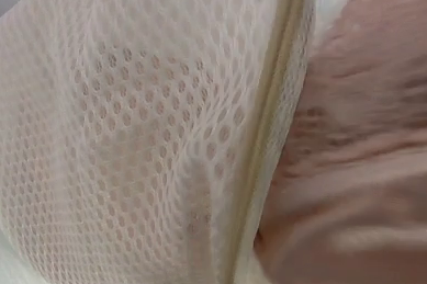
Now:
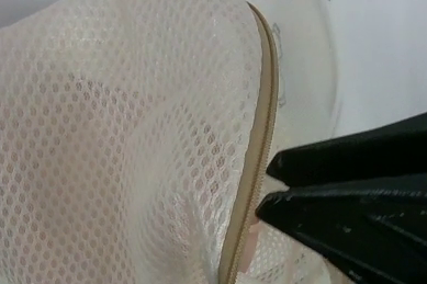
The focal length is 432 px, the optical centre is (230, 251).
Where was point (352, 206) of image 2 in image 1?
moved
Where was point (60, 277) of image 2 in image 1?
out of view
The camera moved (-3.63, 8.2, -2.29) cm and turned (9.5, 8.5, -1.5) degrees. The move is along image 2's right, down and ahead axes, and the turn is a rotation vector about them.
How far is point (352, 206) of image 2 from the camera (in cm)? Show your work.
Match in image 1: it moved, so can't triangulate
Depth by eye ≈ 14.0 cm
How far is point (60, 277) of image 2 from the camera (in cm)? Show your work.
Match in image 1: out of view, so can't triangulate
Depth by eye ≈ 18.2 cm
